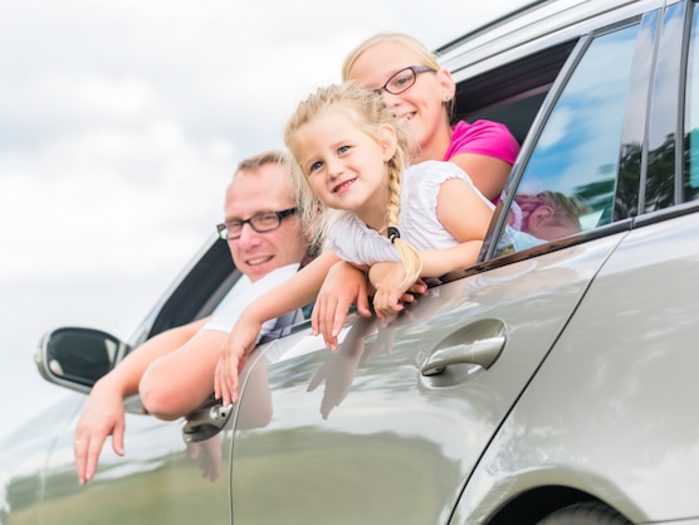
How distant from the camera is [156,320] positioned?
4.50m

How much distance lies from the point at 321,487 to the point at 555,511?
0.68 meters

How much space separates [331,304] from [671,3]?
0.98 metres

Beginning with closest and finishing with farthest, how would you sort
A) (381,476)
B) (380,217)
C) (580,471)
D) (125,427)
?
1. (580,471)
2. (381,476)
3. (380,217)
4. (125,427)

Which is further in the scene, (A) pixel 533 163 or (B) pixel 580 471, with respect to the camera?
(A) pixel 533 163

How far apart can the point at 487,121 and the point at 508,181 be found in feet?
1.68

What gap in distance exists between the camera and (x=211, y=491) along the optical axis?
3.24 m

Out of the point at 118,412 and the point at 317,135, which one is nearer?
the point at 317,135

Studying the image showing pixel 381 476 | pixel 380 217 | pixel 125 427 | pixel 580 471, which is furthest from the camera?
pixel 125 427

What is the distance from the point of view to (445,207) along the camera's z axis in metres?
2.85

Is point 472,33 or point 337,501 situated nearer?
point 337,501

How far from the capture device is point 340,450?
104 inches

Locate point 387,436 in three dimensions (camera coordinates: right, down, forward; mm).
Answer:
(74, 336, 2495)

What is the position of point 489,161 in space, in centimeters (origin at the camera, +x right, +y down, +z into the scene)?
(33, -24, 303)

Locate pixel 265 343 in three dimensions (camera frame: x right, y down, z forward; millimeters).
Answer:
(-220, 212, 3393)

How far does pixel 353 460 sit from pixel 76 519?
1764 mm

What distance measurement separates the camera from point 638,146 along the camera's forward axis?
234 cm

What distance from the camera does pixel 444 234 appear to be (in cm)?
287

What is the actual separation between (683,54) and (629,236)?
40cm

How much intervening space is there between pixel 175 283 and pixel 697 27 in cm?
246

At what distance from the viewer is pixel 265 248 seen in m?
3.80

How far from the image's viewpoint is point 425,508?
2.36 meters

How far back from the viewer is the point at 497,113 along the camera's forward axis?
3.31m
